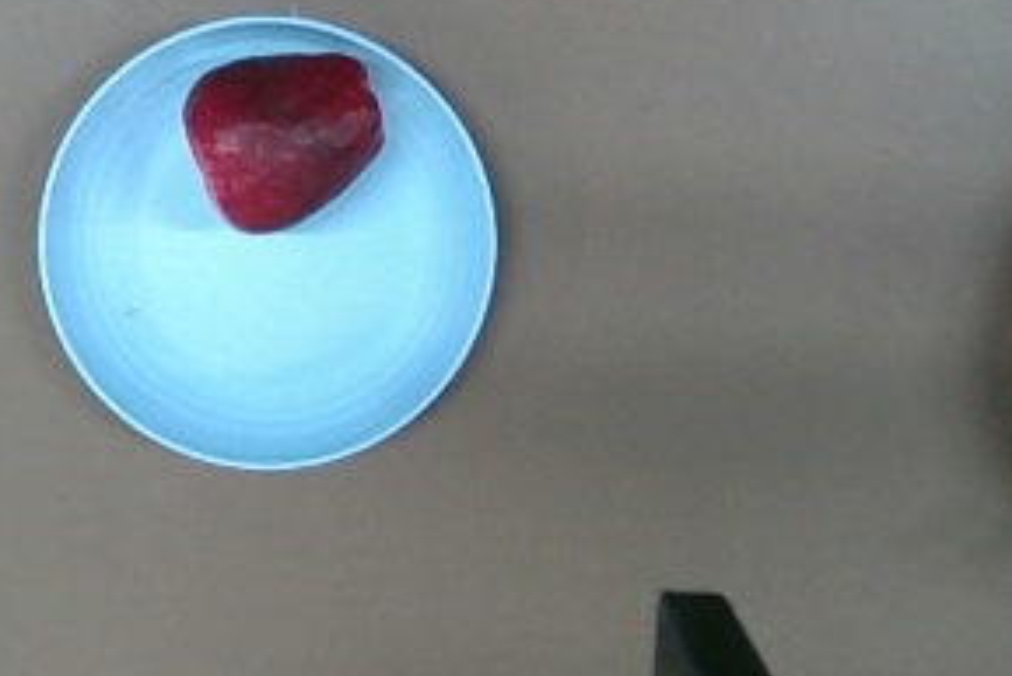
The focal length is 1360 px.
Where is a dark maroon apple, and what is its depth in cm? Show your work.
Position in the image: (285, 127)
Endpoints: (202, 168), (374, 99)
Apparent size = sqrt((374 - 202)**2 + (168 - 99)**2) = 185 px
Real size ~ 7.7 cm
Depth = focal length * real size / apparent size = 1360 * 7.7 / 185 = 56.6 cm
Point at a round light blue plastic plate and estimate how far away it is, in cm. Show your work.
Position in the image: (278, 352)
Endpoints: (40, 243), (495, 243)
Apparent size = 495 - 40 = 455 px
Real size ~ 19.8 cm
Depth = focal length * real size / apparent size = 1360 * 19.8 / 455 = 59.2 cm
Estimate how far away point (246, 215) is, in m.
0.542
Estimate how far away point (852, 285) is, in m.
0.619
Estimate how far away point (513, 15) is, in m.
0.608
